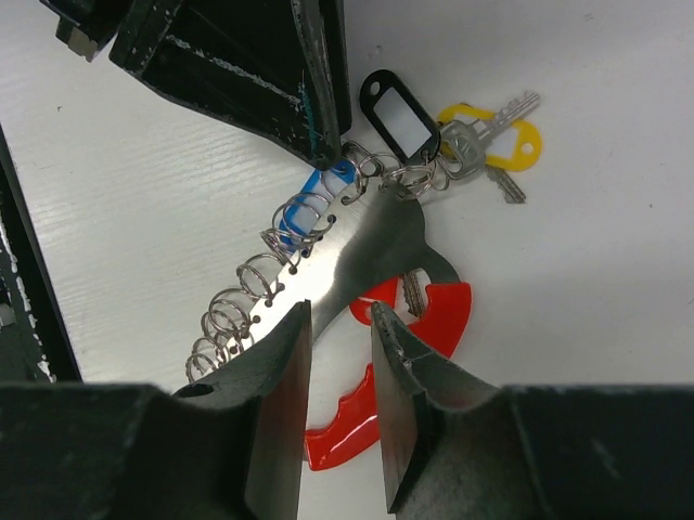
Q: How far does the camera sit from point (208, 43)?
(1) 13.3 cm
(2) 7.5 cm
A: (1)
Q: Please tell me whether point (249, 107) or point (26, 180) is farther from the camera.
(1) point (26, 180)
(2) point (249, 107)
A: (1)
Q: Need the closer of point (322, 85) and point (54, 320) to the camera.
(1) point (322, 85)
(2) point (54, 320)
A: (1)
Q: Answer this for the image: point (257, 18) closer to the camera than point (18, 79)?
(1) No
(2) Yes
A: (2)
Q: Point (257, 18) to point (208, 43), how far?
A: 1.9 cm
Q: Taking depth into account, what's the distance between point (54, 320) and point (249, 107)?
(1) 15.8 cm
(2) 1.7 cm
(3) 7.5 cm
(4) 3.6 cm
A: (1)
